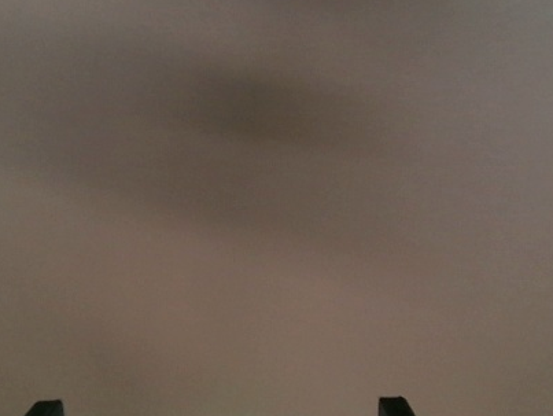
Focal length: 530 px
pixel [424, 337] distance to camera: 44.3 centimetres
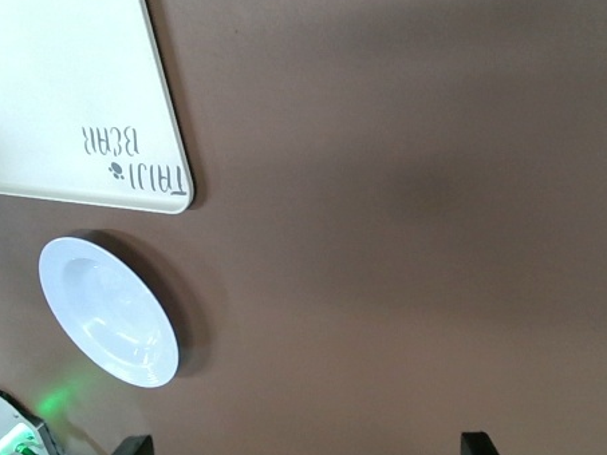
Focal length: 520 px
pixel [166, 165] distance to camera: 51.6 centimetres
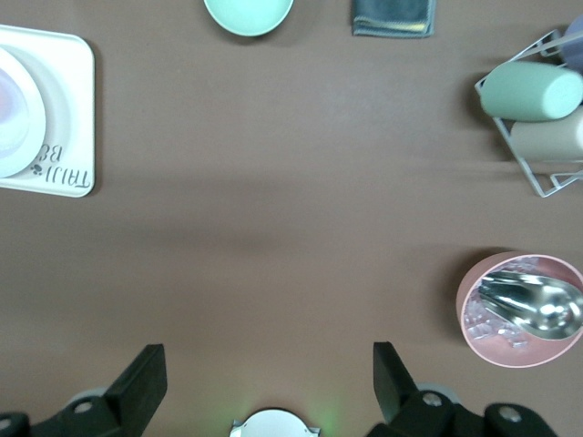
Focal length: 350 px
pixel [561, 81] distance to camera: 41.1 centimetres
